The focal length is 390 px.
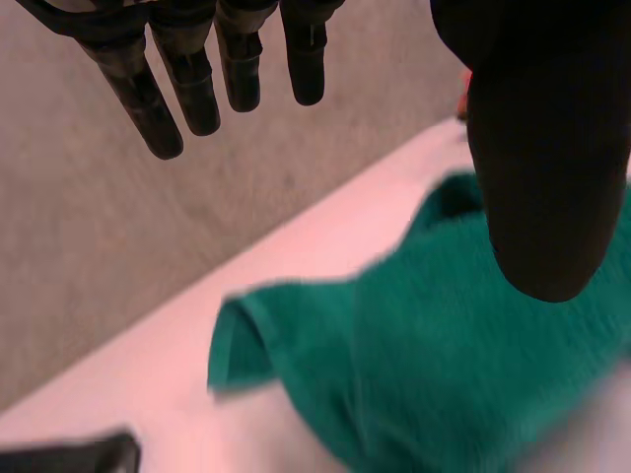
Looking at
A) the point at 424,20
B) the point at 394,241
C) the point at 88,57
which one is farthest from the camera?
the point at 424,20

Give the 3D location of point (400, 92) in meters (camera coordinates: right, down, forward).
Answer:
(0.195, -0.342, 0.892)

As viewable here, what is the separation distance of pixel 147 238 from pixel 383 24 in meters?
0.670

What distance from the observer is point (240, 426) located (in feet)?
1.019

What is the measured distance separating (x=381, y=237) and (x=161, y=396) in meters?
0.313

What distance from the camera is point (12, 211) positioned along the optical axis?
0.553m

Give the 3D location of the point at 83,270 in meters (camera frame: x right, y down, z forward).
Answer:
(-0.367, 0.048, 0.605)

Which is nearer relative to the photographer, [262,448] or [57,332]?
[262,448]

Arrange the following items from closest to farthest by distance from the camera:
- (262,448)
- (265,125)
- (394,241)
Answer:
(262,448) → (394,241) → (265,125)

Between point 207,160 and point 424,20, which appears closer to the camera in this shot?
point 207,160

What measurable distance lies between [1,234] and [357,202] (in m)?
0.541

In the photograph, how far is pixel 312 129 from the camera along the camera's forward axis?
2.580ft

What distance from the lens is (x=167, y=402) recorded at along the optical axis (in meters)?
0.385

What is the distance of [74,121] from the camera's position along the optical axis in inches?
22.84

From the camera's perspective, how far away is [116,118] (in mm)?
608

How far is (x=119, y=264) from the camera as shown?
631 millimetres

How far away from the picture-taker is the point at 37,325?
1.911 feet

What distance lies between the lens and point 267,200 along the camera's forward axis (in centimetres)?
75.3

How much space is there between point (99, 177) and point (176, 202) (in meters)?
0.123

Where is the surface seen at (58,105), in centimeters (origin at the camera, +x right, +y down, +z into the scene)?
(-38.2, -19.9, 56.8)

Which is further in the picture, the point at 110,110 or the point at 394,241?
the point at 110,110

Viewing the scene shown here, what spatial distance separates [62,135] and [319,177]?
1.485 ft

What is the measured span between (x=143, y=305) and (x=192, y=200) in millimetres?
199
